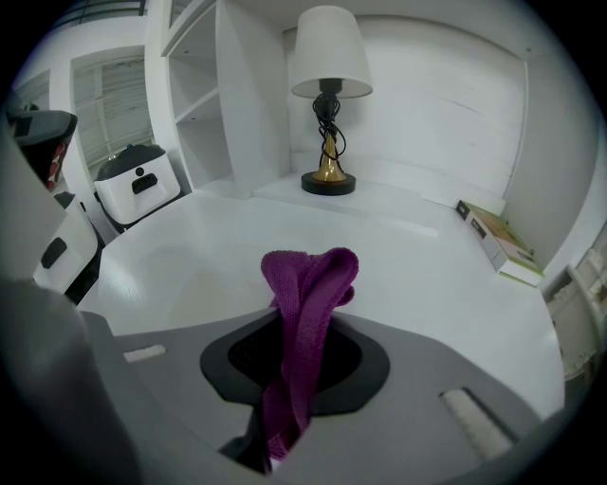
**Give me the range from the camera to pixel (378, 314). Round it. Reply in plain English.**
As far as I can tell, pixel (378, 314) is 12 centimeters from the camera.

**is the purple cloth @ (309, 284) further away than 4.5 centimeters from cam**
yes

**In this picture, how far from the camera is pixel (216, 166)? Round it. Reply in plain English.**
The estimated depth of pixel (216, 166) from the camera is 47 centimeters.

**Does the gap between the lens and pixel (230, 115) exceed 10 centimeters?**
yes

**Depth-wise, pixel (229, 224) or pixel (338, 164): which comes first? Reply in plain English.**
Depth-wise, of pixel (229, 224) and pixel (338, 164), the nearer is pixel (229, 224).

